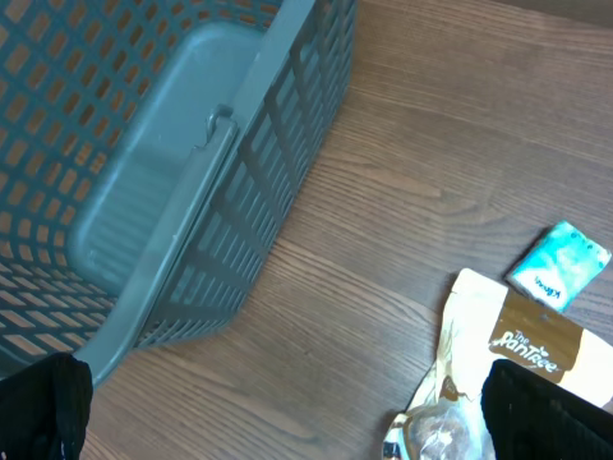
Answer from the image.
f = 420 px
Current distance from fingertips to the teal packet?
A. 69.0 inches
B. 32.2 inches
C. 15.1 inches
C
